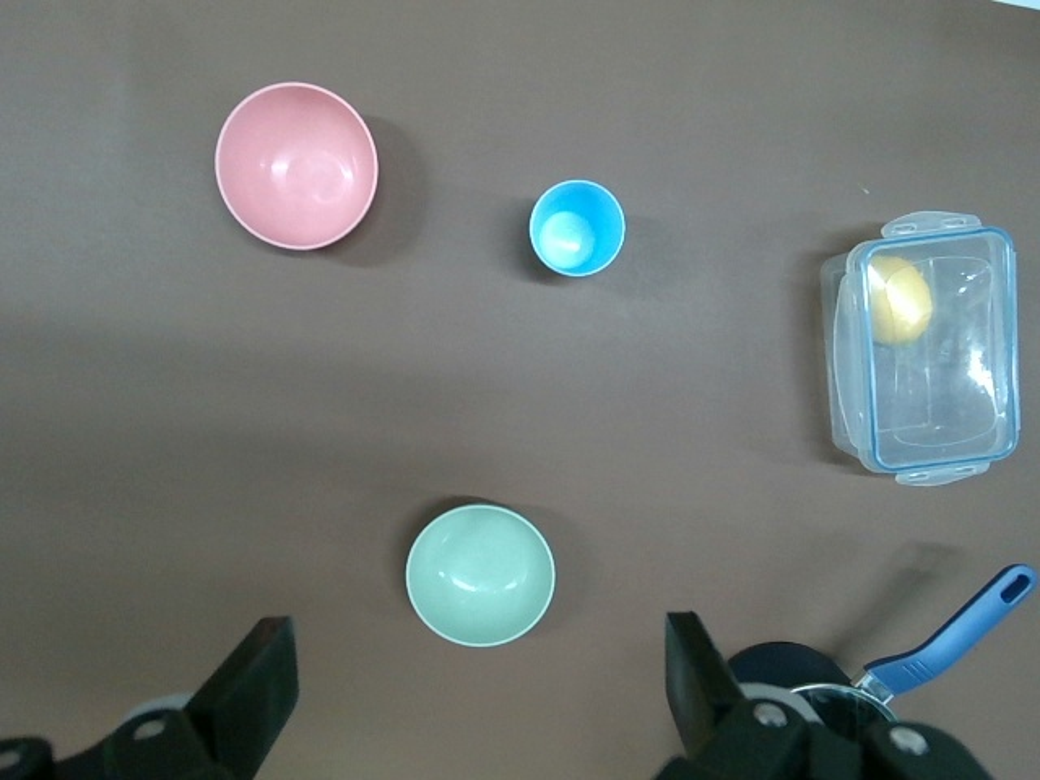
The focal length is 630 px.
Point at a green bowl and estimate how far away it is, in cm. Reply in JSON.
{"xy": [481, 576], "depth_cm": 61.5}
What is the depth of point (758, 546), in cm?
62.6
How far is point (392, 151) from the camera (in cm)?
57.3
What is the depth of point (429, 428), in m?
0.605
